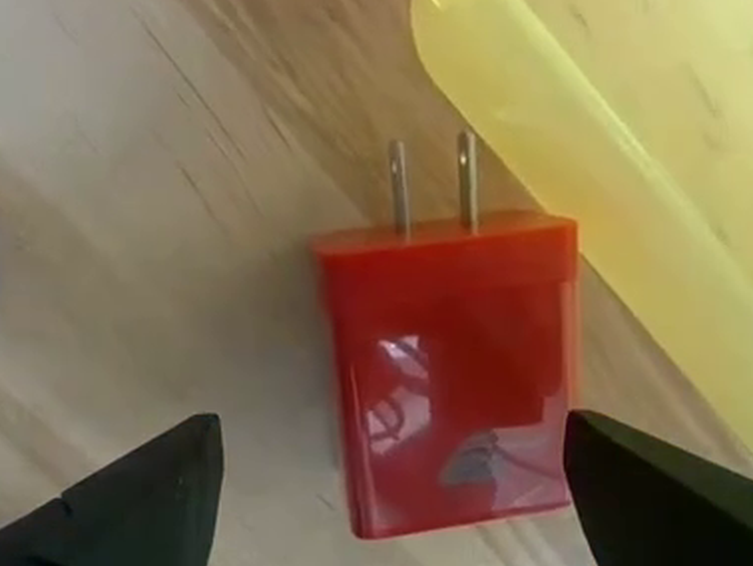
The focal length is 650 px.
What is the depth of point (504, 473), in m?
0.12
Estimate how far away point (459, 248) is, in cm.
10.4
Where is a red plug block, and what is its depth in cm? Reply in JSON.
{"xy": [453, 373], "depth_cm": 11.0}
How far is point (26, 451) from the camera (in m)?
0.13
